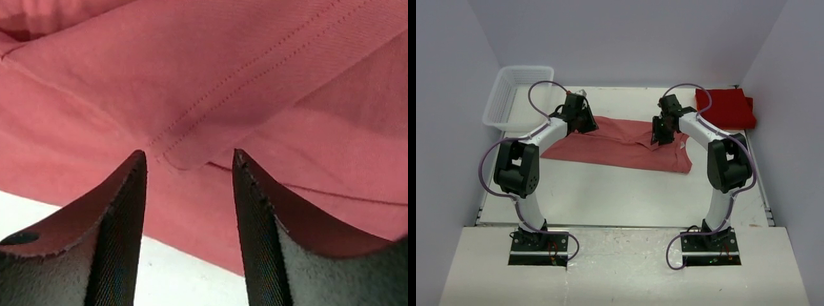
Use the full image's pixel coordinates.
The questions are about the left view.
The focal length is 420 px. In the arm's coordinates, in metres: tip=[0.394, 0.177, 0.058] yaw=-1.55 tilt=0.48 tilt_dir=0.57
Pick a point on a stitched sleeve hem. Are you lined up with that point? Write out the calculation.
Stitched sleeve hem: at (291, 18)
Going straight down, the gripper lands at: (212, 103)
Gap right in the picture ≈ 0.030 m
Gap up in the picture ≈ 0.038 m
Picture right, in the arm's axes = (cos(yaw), sin(yaw)) = (cos(-1.55), sin(-1.55)) = (0.021, -1.000)
Picture up, in the arm's axes = (-sin(yaw), cos(yaw)) = (1.000, 0.021)
Move = gap right × picture right + gap up × picture up = 0.030 × (0.021, -1.000) + 0.038 × (1.000, 0.021) = (0.039, -0.029) m
Goal = tip + move = (0.394, 0.177) + (0.039, -0.029) = (0.433, 0.148) m
Length of the move = √(0.039² + (-0.029)²) = 0.049 m
Lined up (within 0.02 m)? 0.049 ≥ 0.02, so no
